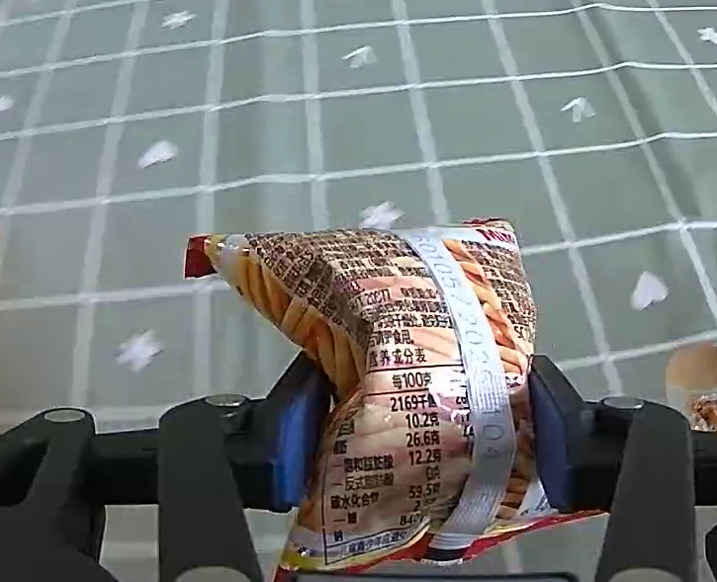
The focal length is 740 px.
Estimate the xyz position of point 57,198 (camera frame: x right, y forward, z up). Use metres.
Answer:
(-0.135, 0.309, 0.038)

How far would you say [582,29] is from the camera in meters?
0.35

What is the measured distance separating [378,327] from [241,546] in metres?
0.06

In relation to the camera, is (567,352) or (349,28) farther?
(349,28)

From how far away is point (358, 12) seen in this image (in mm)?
368

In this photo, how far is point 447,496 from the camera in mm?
125

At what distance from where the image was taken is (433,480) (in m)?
0.12

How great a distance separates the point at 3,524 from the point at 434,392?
0.07 m

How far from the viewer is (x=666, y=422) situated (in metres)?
0.09

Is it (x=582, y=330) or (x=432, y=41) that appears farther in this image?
(x=432, y=41)

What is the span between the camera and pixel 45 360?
10.46 inches

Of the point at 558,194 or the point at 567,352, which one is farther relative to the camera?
the point at 558,194

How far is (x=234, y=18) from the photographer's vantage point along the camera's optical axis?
0.37m

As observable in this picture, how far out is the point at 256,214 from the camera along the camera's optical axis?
297 millimetres

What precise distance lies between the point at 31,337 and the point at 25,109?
0.451 feet

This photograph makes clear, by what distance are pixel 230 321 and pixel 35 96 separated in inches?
7.08

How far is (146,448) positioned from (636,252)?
0.747ft

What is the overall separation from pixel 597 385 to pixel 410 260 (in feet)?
0.45

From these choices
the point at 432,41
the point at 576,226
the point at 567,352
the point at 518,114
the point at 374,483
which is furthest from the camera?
the point at 432,41

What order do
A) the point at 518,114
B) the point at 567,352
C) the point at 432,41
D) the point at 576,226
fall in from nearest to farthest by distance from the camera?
the point at 567,352 < the point at 576,226 < the point at 518,114 < the point at 432,41

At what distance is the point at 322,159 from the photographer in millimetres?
312

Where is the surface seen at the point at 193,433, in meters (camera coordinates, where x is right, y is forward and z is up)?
(-0.022, 0.097, -0.019)

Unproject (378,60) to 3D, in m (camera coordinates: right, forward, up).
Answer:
(0.009, 0.344, 0.111)
